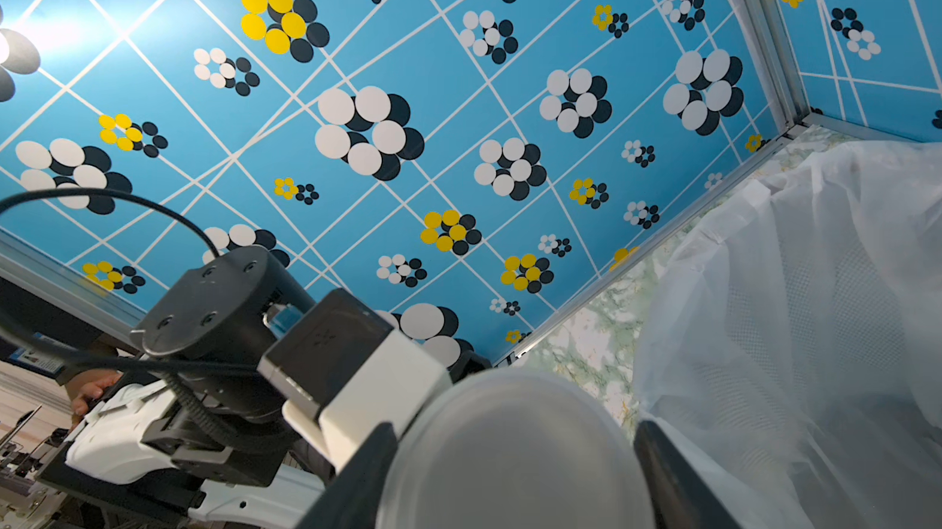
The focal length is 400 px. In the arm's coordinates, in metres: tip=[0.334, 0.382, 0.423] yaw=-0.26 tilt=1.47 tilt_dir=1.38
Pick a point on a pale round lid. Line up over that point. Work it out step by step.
Pale round lid: pixel (514, 486)
Spot straight below the gripper: (507, 444)
Gap right in the picture ≈ 0.007 m
Gap up in the picture ≈ -0.014 m
Picture right, in the arm's axes = (cos(yaw), sin(yaw)) = (cos(-0.26), sin(-0.26)) = (0.966, -0.257)
Picture up, in the arm's axes = (-sin(yaw), cos(yaw)) = (0.257, 0.966)
Move = gap right × picture right + gap up × picture up = 0.007 × (0.966, -0.257) + (-0.014) × (0.257, 0.966) = (0.003, -0.015) m
Target = tip + move = (0.334, 0.382) + (0.003, -0.015) = (0.337, 0.367) m
Distance to move = √(0.003² + (-0.015)²) = 0.015 m
Lined up before moving (within 0.02 m)? 0.015 < 0.02, so yes
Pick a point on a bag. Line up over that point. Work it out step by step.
Bag: pixel (840, 300)
Spot straight below the gripper: (507, 444)
Gap right in the picture ≈ 0.138 m
Gap up in the picture ≈ 0.163 m
Picture right, in the arm's axes = (cos(yaw), sin(yaw)) = (cos(-0.26), sin(-0.26)) = (0.966, -0.257)
Picture up, in the arm's axes = (-sin(yaw), cos(yaw)) = (0.257, 0.966)
Move = gap right × picture right + gap up × picture up = 0.138 × (0.966, -0.257) + 0.163 × (0.257, 0.966) = (0.175, 0.122) m
Target = tip + move = (0.334, 0.382) + (0.175, 0.122) = (0.509, 0.504) m
Distance to move = √(0.175² + 0.122²) = 0.213 m
Lined up before moving (within 0.02 m)? 0.213 ≥ 0.02, so no
